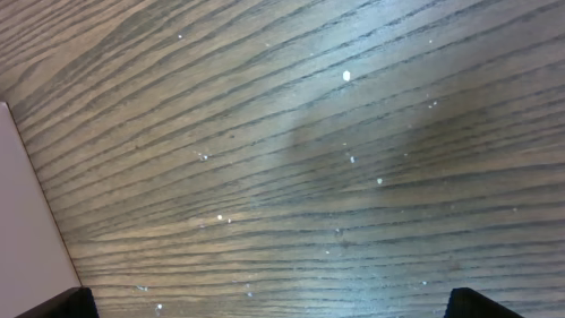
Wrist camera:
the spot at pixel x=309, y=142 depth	0.187 m
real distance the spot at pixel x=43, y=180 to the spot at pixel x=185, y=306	0.132 m
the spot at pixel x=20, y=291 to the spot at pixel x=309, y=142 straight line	0.203 m
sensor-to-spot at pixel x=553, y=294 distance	0.172 m
